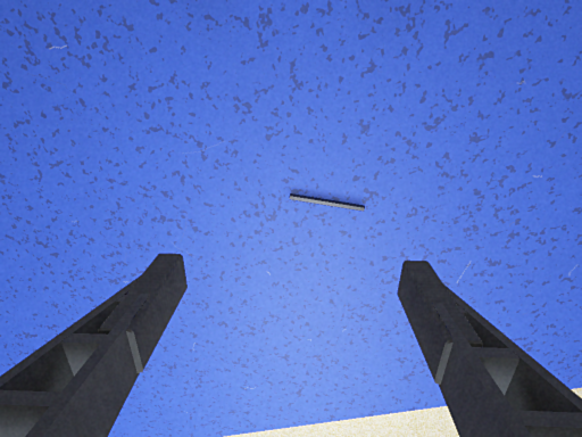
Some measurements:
Query: From the tips of the fingers, how far forward along the approach axis is the driver bit? Tell me briefly.
Result: About 4.5 inches.
Query: Ignoring left-right and up-down, how far ahead of the fingers along the approach axis is pixel x=19, y=68? Tell me briefly.
Result: 4.9 inches along the approach axis.
Query: How far should the hand move laterally to line up with the driver bit? Tell me briefly.
Result: Estimate: 0.9 inches right.
